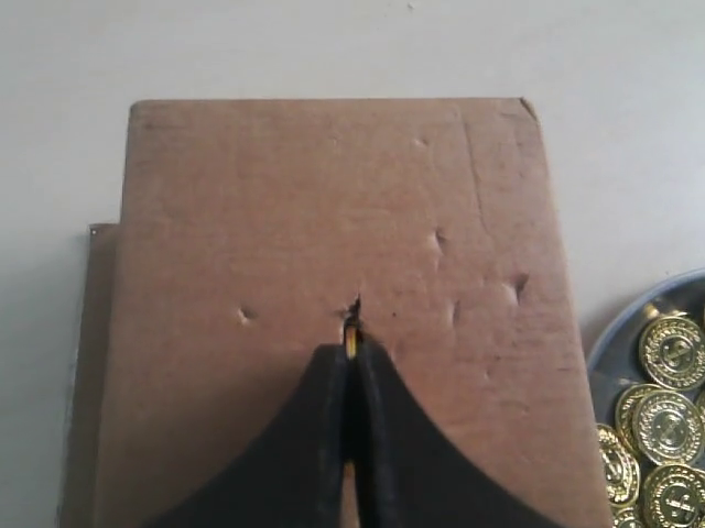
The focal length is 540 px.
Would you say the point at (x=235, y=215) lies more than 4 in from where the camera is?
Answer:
Yes
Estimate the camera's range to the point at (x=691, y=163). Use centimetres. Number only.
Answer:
29.3
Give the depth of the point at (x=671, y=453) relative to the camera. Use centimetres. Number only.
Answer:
24.1
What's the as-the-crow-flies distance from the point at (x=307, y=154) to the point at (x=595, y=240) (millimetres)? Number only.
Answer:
177
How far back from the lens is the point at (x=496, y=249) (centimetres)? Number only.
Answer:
16.2
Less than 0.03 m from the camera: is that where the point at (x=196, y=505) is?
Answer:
No
